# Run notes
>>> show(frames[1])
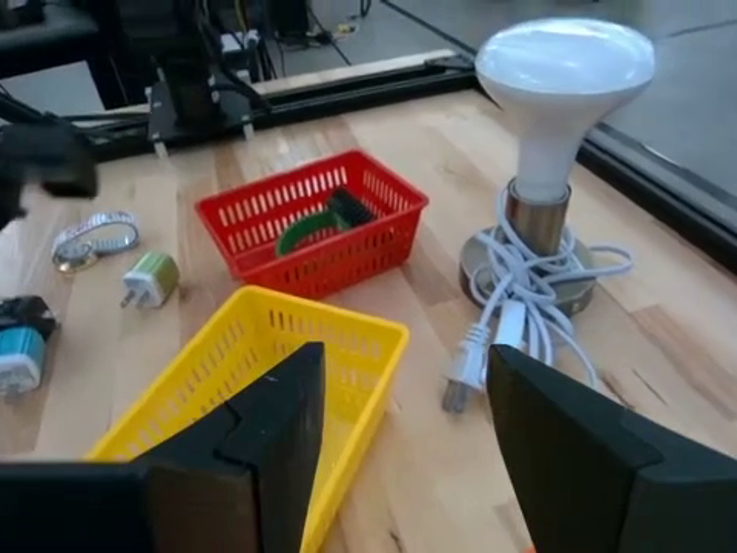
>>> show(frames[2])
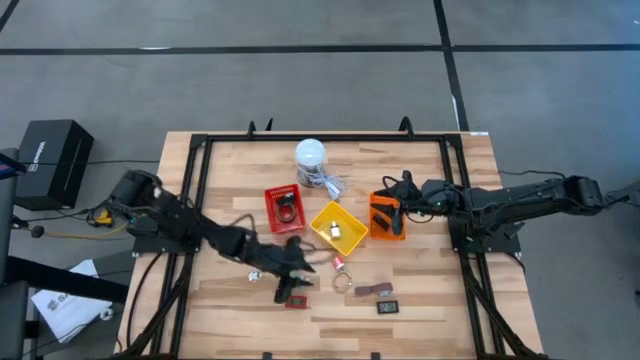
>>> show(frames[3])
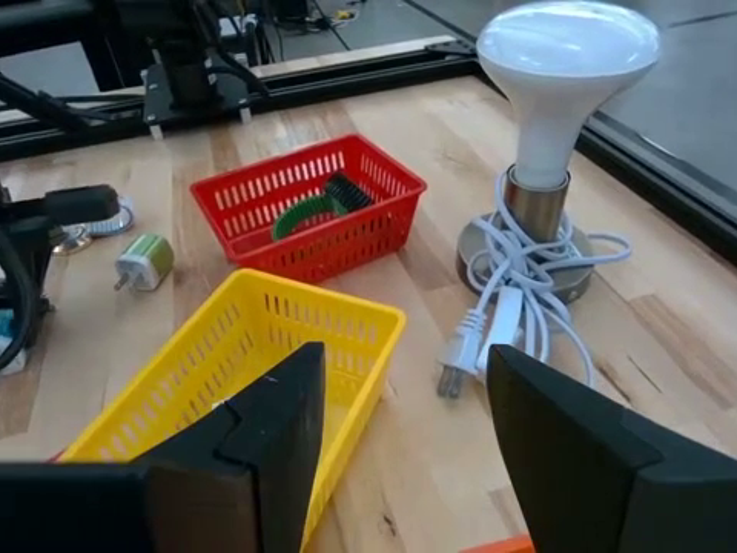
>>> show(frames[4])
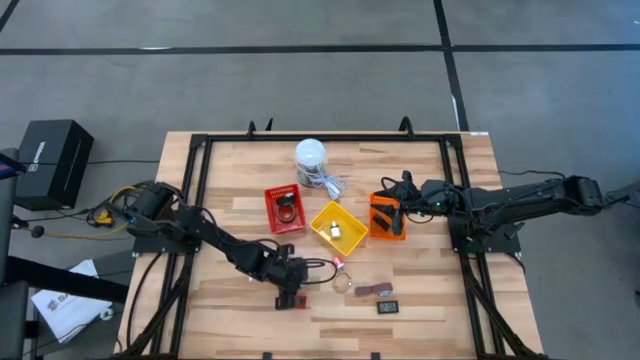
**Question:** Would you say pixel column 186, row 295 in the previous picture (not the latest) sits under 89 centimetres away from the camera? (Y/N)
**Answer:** Y

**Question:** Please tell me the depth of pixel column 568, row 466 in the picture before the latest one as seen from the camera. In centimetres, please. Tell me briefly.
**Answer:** 7.2 centimetres or so.

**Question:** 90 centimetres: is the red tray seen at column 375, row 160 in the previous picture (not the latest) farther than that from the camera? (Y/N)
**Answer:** N

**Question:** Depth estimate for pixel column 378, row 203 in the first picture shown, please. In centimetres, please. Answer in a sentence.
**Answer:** The depth is 43.3 centimetres.

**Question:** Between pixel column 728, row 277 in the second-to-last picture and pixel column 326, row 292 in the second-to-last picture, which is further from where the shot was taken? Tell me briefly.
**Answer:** Pixel column 728, row 277 in the second-to-last picture, by depth.

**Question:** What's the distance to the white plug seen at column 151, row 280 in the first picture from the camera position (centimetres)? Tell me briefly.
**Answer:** 37.2 centimetres, roughly.

